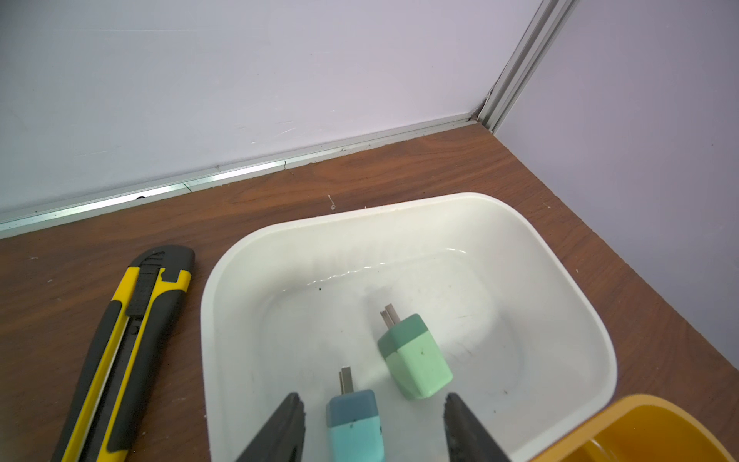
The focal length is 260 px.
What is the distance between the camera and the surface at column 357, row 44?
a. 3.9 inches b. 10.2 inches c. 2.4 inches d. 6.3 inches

b

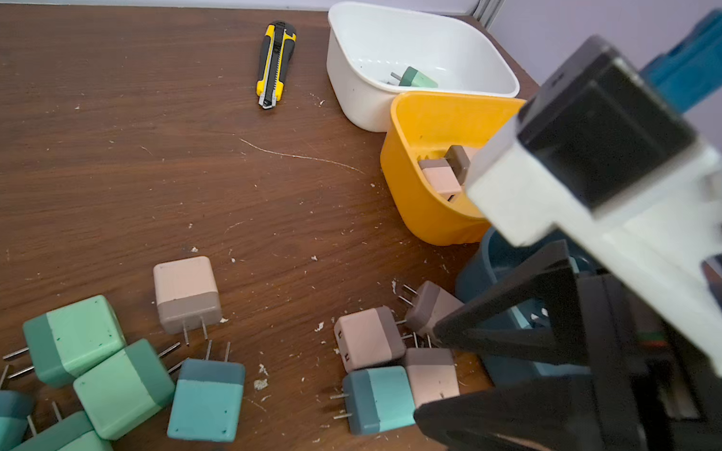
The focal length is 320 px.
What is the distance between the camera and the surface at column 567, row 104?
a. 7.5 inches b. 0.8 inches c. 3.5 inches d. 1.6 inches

c

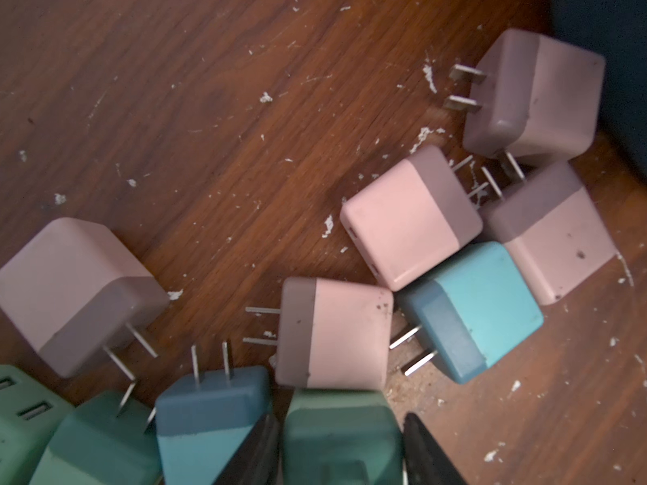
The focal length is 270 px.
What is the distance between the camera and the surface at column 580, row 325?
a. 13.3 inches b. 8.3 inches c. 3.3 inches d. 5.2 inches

d

